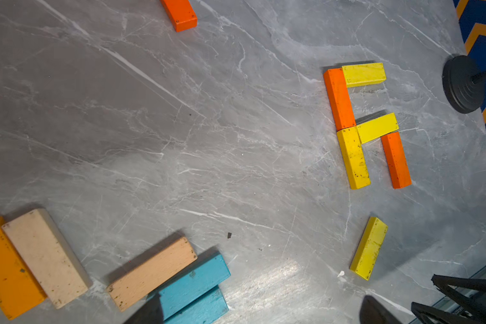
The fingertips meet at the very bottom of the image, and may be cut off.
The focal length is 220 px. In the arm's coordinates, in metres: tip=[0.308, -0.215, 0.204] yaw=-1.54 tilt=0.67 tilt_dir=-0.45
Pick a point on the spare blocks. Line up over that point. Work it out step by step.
Spare blocks: pixel (152, 274)
Spot straight below the gripper: (212, 246)
Error right in the picture ≈ -0.065 m
Error up in the picture ≈ -0.022 m
Picture right, in the arm's axes = (cos(yaw), sin(yaw)) = (cos(-1.54), sin(-1.54)) = (0.031, -1.000)
Picture up, in the arm's axes = (-sin(yaw), cos(yaw)) = (1.000, 0.031)
Move = error right × picture right + error up × picture up = -0.065 × (0.031, -1.000) + (-0.022) × (1.000, 0.031) = (-0.024, 0.064) m
New position = tip + move = (0.308, -0.215) + (-0.024, 0.064) = (0.284, -0.151) m
Length of the move = √((-0.024)² + 0.064²) = 0.068 m
Lined up before moving (within 0.02 m)? 0.068 ≥ 0.02, so no
